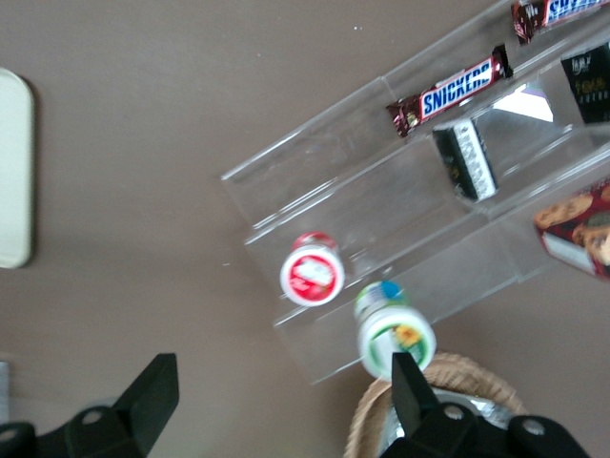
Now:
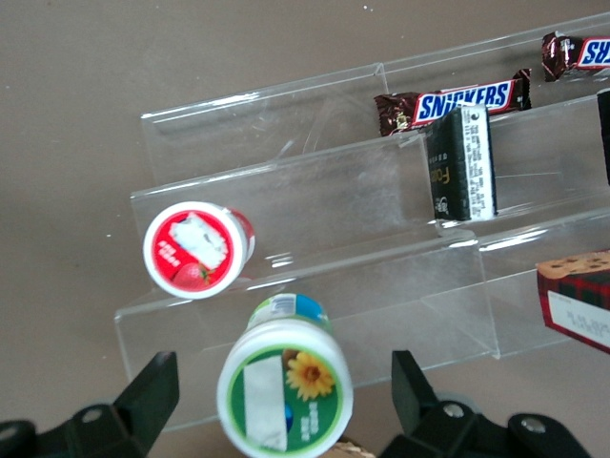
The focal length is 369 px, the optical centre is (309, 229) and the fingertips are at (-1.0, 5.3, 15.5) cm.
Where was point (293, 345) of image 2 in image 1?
[393, 324]
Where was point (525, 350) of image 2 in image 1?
[537, 272]
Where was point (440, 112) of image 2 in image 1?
[440, 103]
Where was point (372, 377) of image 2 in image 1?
[440, 315]
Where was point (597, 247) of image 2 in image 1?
[573, 191]
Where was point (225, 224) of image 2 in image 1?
[326, 257]
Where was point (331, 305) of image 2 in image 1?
[402, 281]
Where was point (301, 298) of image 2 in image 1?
[384, 284]
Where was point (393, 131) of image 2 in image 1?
[407, 129]
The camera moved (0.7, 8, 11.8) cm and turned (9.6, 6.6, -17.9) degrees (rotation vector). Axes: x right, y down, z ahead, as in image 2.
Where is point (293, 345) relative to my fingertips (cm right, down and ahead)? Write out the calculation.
Same point in image 1: (393, 324)
Lens distortion: small
Without the rotation = (393, 324) rotated by (-9.6, -6.6, 17.9) degrees = (309, 407)
Disparity in y = 407 - 345 = 62 px
Pixels from centre = 407 - 229 = 178 px
Depth = (focal length × move down - pixels from centre × move ahead) / disparity = (369 × 8 - 178 × 11.8) / 62 = (2952 - 2100.4) / 62 = 851.6 / 62 = 13.7 cm
Right of the camera = (x - centre x) × depth / focal length = (293 - 309) × 13.7 / 369 = -0.6 cm
Down from the camera = (y - centre y) × depth / focal length = (345 - 229) × 13.7 / 369 = 4.3 cm
From the fingertips = (right, down, depth) - fingertips = (-0.6, 4.3, 13.7) - (-1.0, 5.3, 15.5) = (0.4, -1.0, -1.8) cm
Between the fingers? maybe
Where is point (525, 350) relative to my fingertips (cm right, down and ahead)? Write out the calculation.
Same point in image 1: (537, 272)
Lens distortion: small
Without the rotation = (537, 272) rotated by (-9.6, -6.6, 17.9) degrees = (459, 393)
Disparity in x = 459 - 525 = -66 px
Pixels from centre = 459 - 309 = 150 px
Depth = (focal length × move right - pixels from centre × move ahead) / disparity = (369 × 0.7 - 150 × 11.8) / (-66) = (258.3 - 1770) / (-66) = -1511.7 / (-66) = 22.9 cm
Right of the camera ≈ 13.6 cm
Down from the camera ≈ 7.6 cm
From the fingertips = (right, down, depth) - fingertips = (13.6, 7.6, 22.9) - (-1.0, 5.3, 15.5) = (14.6, 2.3, 7.4) cm
Between the fingers? no
